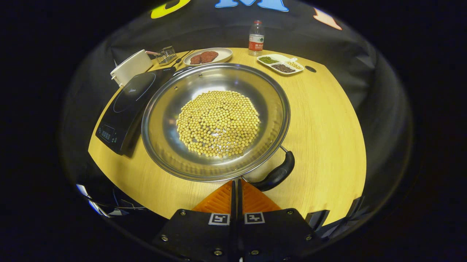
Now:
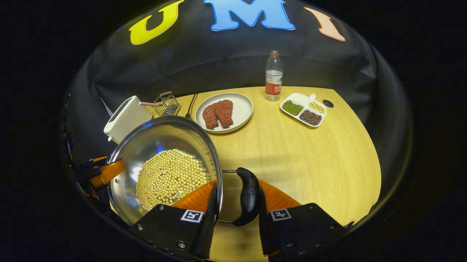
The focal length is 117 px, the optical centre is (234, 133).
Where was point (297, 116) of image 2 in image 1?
[270, 64]
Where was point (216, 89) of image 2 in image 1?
[209, 47]
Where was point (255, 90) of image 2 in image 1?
[242, 49]
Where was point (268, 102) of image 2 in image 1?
[249, 56]
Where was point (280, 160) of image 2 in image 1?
hidden
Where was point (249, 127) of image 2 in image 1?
hidden
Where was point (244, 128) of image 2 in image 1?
hidden
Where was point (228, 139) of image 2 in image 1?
hidden
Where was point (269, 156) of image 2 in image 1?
hidden
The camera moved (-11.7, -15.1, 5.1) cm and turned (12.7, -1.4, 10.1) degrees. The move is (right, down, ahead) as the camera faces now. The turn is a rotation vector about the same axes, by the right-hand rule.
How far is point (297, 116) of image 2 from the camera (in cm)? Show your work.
In image 1: (270, 64)
Lens distortion: too large to triangulate
Depth by eye ≈ 33.7 cm
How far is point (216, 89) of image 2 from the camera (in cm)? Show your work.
In image 1: (209, 47)
Lens distortion: too large to triangulate
Depth by eye ≈ 55.1 cm
